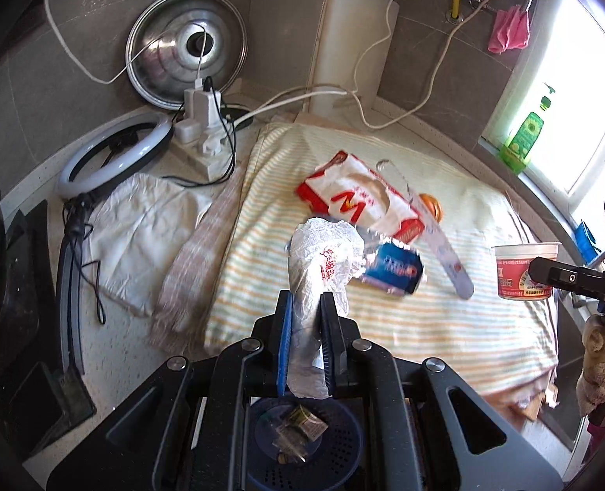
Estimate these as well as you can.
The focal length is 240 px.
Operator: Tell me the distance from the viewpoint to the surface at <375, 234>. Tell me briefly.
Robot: Roughly 26.3 cm from the viewpoint.
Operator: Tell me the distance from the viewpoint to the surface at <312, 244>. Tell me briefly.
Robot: Roughly 13.3 cm from the viewpoint.
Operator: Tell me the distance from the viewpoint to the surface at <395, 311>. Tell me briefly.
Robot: Roughly 24.8 cm from the viewpoint.
